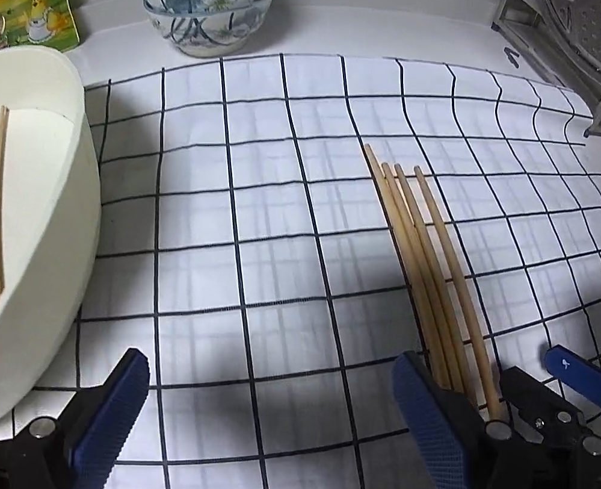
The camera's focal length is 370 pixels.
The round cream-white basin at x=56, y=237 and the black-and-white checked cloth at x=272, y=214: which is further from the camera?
The black-and-white checked cloth.
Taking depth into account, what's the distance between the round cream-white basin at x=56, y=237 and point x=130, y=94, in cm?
17.5 centimetres.
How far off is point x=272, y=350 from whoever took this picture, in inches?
7.2 inches.
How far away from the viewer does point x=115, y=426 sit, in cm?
7.9 centimetres.
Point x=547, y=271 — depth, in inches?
8.7 inches.
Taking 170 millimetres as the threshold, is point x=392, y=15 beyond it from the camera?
Yes.
